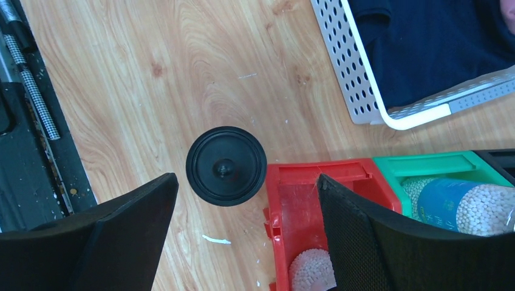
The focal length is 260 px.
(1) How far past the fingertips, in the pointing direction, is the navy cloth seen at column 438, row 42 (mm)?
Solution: 176 mm
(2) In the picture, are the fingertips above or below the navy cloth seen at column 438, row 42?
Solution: below
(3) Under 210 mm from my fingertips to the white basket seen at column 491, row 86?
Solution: no
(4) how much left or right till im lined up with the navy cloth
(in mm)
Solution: 198 mm to the right
